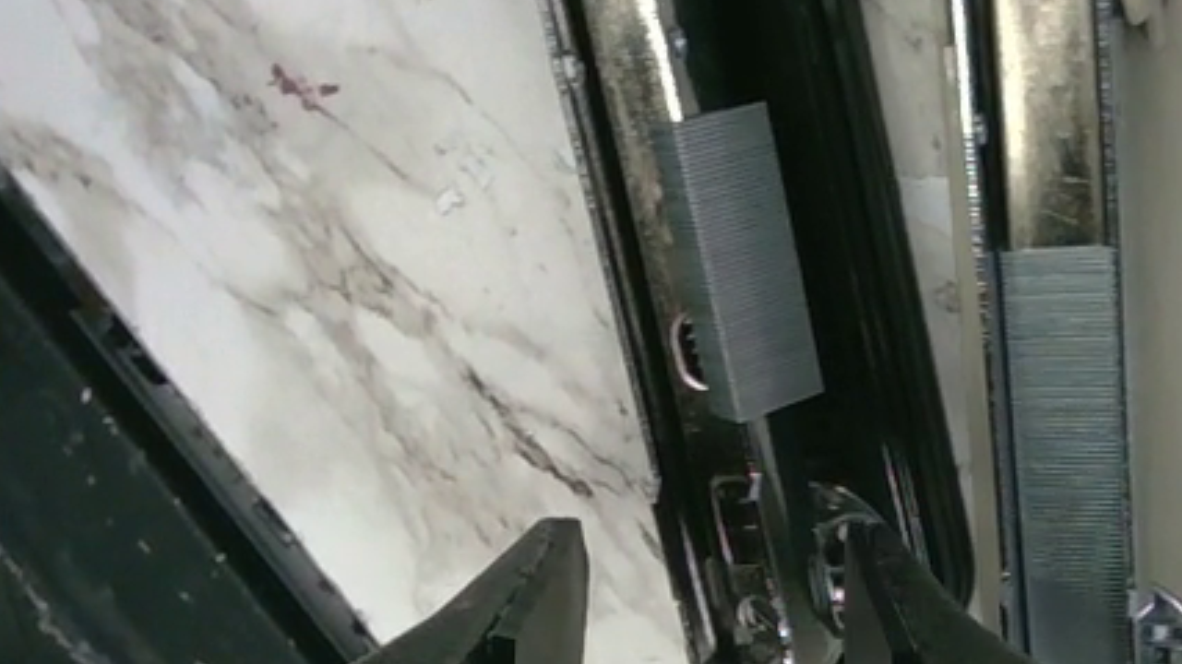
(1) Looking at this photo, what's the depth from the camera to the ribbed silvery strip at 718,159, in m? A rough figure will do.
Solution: 0.14 m.
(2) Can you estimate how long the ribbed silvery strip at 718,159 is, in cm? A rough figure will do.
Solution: 4 cm.
